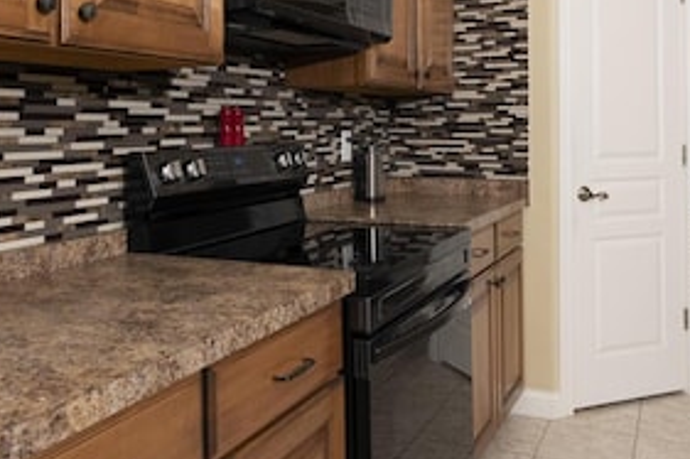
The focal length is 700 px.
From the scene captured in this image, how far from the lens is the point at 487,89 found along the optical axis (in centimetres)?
306

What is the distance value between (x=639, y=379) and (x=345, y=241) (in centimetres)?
195

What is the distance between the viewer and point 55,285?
1.38 metres

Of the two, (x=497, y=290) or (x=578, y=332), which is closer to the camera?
(x=497, y=290)

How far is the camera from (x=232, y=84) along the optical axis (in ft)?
7.12

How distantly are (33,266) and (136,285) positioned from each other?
10.1 inches

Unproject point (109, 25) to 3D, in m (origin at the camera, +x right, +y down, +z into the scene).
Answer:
(-0.41, -0.36, 1.19)

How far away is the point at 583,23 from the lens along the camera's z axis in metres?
2.92

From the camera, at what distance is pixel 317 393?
1.40 m

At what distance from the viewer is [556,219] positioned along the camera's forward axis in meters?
2.99

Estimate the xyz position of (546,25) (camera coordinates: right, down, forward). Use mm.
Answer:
(865, -879, 2901)

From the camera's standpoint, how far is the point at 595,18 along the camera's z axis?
9.65 ft

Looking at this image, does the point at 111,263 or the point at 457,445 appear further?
the point at 457,445

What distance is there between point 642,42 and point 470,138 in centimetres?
88

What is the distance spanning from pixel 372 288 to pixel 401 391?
0.29 metres

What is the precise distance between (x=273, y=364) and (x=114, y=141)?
2.50 ft

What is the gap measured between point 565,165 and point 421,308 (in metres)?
1.52

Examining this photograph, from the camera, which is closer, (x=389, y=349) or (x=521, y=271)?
(x=389, y=349)

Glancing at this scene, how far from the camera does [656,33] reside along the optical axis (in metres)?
3.04

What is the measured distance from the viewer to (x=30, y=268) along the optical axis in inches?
57.3

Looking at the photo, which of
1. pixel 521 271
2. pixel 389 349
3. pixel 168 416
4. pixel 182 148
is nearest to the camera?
pixel 168 416

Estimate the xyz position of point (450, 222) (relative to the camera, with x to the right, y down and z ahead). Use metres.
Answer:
(0.33, -0.03, 2.21)

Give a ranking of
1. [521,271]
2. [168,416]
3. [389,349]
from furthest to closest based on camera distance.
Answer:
[521,271] → [389,349] → [168,416]
